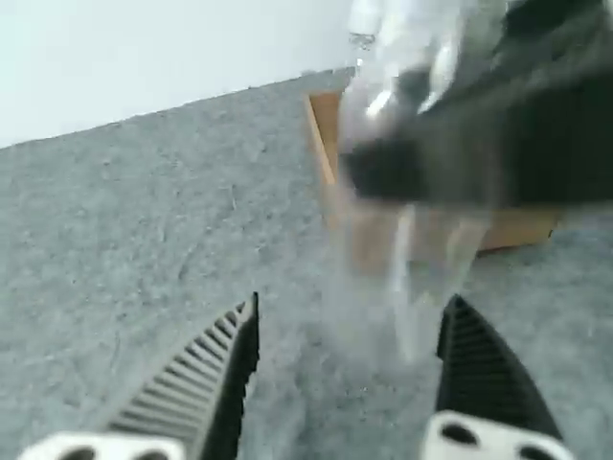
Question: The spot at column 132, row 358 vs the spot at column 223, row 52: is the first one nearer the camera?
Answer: yes

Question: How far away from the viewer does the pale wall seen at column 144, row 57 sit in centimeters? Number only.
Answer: 49.8

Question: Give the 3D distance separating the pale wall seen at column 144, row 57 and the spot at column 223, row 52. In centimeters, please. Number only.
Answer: 9.2

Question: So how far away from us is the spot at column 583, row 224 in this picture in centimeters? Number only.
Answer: 34.3

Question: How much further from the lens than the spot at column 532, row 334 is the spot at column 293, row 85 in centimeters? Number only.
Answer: 26.9

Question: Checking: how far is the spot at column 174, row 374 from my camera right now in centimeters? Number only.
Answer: 9.0

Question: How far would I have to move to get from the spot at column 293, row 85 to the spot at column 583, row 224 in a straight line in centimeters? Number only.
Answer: 36.2

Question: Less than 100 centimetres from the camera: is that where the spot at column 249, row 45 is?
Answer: yes

